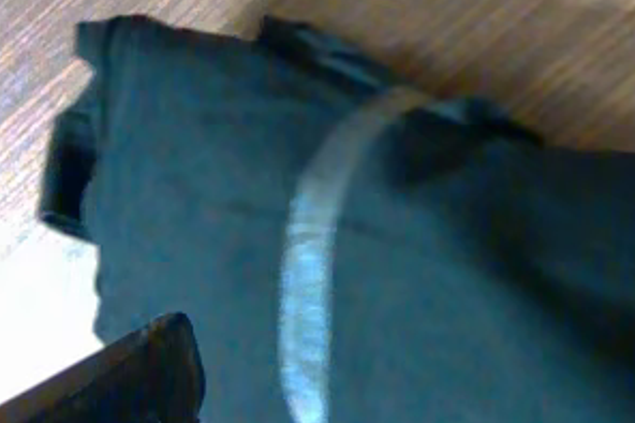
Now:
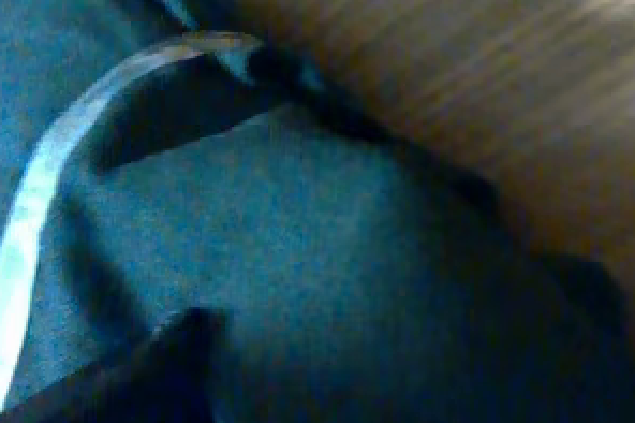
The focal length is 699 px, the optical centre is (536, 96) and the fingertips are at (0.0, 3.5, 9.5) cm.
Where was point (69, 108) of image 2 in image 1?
[315, 159]
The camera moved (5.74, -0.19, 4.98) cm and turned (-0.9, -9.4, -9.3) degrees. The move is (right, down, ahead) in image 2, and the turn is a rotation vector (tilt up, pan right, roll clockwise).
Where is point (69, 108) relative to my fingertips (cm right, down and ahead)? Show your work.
Match in image 1: (315, 159)
Lens distortion: small
Corrected for the turn = (315, 159) rotated by (0.9, 9.4, 9.3) degrees = (430, 120)
Parallax in x = 430 - 69 = 361 px
Pixels from centre = 430 - 536 = -106 px
Depth = (focal length · move right - pixels from centre · move ahead) / parallax = (699 · 5.74 - (-106) · 4.98) / 361 = (4012.26 - (-527.88)) / 361 = 4540.14 / 361 = 12.6 cm
Right of the camera = (x - centre x) · depth / focal length = (69 - 536) · 12.6 / 699 = -8.4 cm
Down from the camera = (y - centre y) · depth / focal length = (108 - 96) · 12.6 / 699 = 0.2 cm
Offset = (right, down, depth) - fingertips = (-8.4, 0.2, 12.6) - (0.0, 3.5, 9.5) = (-8.4, -3.3, 3.1) cm
Between the fingers? no
